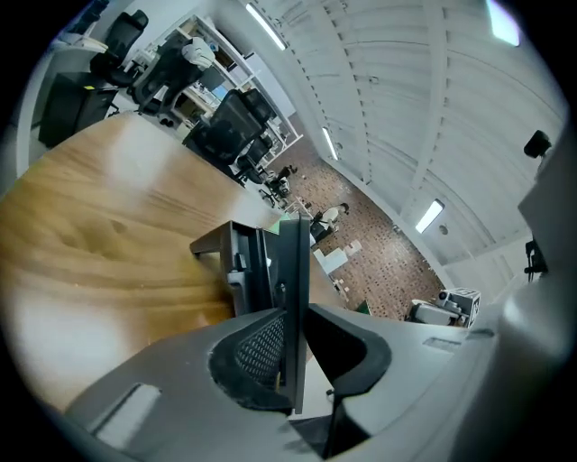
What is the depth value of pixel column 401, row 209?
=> 255 cm
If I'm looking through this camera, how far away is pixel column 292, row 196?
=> 446 cm
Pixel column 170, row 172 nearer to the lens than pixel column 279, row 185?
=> yes
